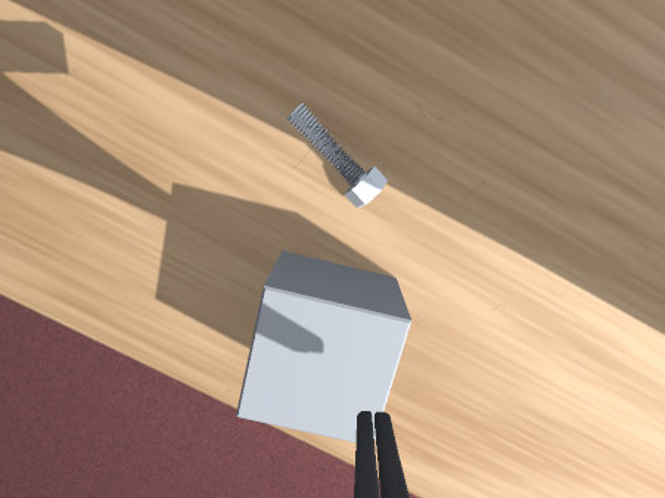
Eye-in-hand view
line length the cube at column 323, row 346 to the bolt at column 348, row 168 (m) ... 0.06
line length the point at column 513, row 342 to the point at column 359, row 318 (m) ... 0.08
line length the point at column 617, row 239 to the point at column 618, row 121 (m) ... 0.04
line length the point at column 117, row 402 to the point at column 21, row 246 (m) ... 1.03
